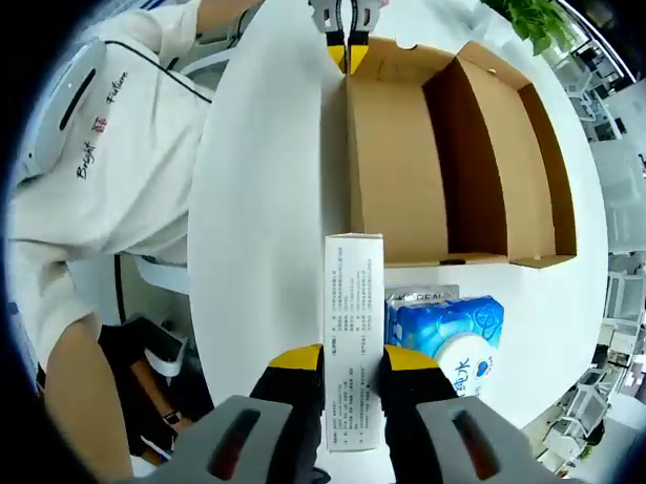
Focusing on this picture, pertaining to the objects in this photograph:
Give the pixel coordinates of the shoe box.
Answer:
(454, 160)

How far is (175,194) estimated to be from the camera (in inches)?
10.32

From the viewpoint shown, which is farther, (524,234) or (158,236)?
(158,236)

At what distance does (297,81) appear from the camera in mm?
273

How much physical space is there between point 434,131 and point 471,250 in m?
0.180

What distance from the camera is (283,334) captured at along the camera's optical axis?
0.819 feet

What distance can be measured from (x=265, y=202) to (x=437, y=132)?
0.262 m

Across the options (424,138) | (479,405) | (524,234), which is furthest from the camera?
(424,138)

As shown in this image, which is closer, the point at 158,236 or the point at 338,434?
the point at 338,434

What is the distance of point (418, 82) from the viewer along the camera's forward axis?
0.849 ft

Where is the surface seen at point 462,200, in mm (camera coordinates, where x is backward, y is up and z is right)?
(-237, 55, 175)

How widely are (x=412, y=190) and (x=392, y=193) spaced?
28 millimetres

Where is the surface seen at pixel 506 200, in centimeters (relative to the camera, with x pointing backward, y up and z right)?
(-17.1, 4.7, 19.2)

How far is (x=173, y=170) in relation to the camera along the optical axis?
0.830 ft

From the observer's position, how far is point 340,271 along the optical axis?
9.6cm

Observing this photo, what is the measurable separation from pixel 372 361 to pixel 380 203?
20.5 centimetres

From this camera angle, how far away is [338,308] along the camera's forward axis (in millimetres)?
93

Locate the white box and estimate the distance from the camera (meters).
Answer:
(354, 338), 0.090 meters

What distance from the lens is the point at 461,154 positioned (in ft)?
0.747
